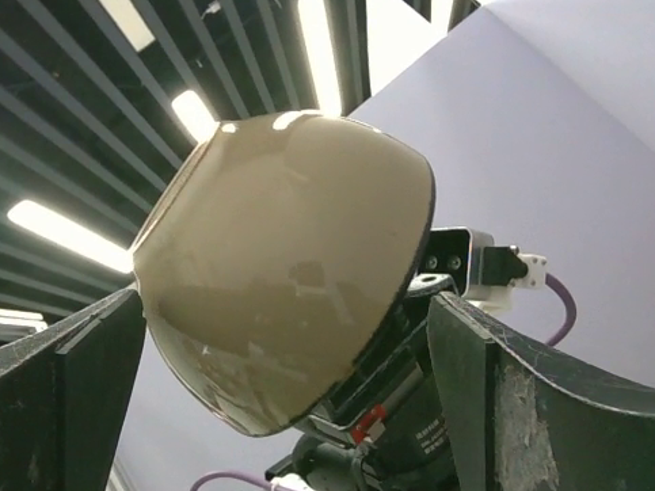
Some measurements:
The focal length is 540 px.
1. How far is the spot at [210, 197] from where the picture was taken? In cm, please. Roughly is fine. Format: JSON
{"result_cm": 14}
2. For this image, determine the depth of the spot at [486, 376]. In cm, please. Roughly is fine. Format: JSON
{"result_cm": 11}
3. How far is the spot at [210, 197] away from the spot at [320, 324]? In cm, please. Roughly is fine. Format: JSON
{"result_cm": 5}
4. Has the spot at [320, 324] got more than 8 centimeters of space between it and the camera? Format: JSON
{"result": true}
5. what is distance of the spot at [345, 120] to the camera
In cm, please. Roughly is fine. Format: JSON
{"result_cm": 16}
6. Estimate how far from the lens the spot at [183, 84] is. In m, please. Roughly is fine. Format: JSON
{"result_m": 2.37}
